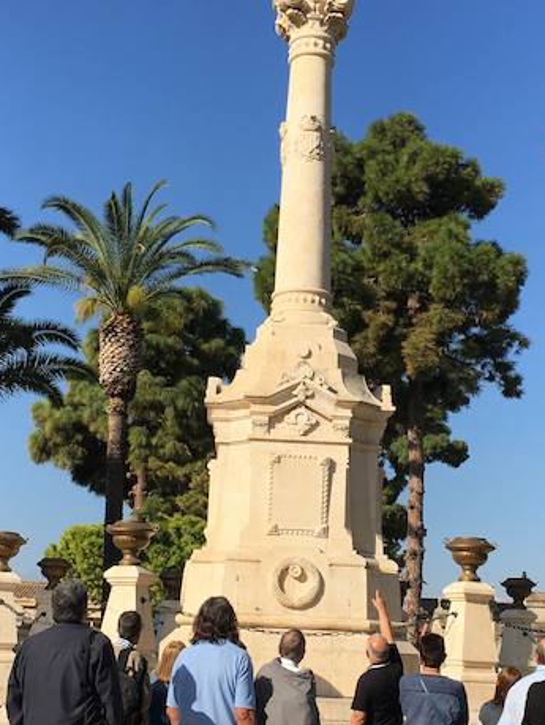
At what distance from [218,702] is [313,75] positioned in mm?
12454

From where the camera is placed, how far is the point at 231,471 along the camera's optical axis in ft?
52.2

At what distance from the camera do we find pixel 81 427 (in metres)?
41.1

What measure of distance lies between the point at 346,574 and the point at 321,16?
25.9 ft

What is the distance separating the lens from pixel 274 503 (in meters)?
15.3

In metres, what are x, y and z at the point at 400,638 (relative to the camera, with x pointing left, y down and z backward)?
(-1.76, 3.81, -16.45)

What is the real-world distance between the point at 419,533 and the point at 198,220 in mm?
10443

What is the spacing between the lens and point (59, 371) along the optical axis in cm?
2892

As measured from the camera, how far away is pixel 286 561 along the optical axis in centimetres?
1489

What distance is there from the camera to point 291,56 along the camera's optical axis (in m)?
17.5

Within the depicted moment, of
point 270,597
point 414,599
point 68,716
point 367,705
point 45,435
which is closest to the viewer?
point 68,716

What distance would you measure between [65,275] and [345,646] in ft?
62.9

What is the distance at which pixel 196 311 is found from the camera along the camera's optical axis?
1634 inches

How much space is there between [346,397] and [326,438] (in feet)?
1.95

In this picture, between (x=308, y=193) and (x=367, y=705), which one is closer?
(x=367, y=705)

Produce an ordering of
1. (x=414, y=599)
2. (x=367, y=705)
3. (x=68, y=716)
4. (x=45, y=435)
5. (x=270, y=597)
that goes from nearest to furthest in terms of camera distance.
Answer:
(x=68, y=716)
(x=367, y=705)
(x=270, y=597)
(x=414, y=599)
(x=45, y=435)

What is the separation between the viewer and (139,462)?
39.0 metres

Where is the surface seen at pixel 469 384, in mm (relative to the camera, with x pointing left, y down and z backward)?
(-5820, 662, -35576)

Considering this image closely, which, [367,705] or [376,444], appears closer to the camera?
[367,705]

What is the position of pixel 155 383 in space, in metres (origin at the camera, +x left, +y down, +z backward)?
(3.79, 0.69, -39.48)

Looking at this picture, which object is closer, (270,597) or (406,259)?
(270,597)

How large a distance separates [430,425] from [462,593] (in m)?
21.9

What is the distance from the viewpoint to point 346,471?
15.5 metres
